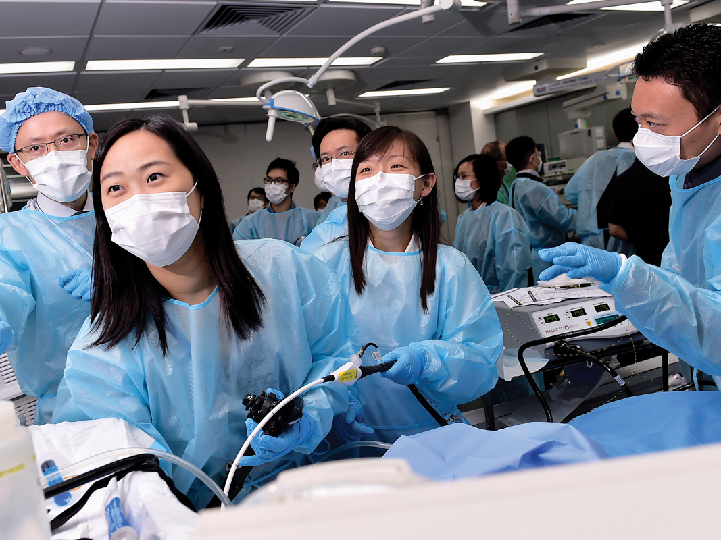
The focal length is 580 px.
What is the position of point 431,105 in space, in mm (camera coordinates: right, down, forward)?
(1067, -2484, 8812)

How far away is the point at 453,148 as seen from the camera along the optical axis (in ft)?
30.9

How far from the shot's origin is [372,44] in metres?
4.95

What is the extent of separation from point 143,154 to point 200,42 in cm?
363

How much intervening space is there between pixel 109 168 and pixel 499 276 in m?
3.40

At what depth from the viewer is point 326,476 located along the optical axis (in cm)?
38

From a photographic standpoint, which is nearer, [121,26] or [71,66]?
[121,26]

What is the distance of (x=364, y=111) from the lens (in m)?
8.60

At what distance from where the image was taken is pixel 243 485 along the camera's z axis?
1208 mm

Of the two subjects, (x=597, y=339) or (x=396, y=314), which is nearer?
(x=396, y=314)

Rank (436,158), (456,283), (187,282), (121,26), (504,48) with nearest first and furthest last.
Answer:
(187,282)
(456,283)
(121,26)
(504,48)
(436,158)

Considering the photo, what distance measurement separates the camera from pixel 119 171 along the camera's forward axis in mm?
1163

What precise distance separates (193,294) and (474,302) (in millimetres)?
862

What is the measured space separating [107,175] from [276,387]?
57cm

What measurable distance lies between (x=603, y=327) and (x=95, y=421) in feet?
5.79

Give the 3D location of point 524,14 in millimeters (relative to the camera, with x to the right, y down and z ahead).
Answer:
(1015, -1590, 3648)

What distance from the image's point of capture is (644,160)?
150 centimetres

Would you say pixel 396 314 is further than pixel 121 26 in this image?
No

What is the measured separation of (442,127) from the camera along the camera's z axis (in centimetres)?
938

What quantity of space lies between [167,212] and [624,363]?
200 cm

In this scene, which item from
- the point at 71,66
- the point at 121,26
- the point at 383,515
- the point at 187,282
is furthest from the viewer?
the point at 71,66

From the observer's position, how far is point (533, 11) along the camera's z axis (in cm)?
361

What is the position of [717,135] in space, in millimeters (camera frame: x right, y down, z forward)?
(847, -320, 1406)
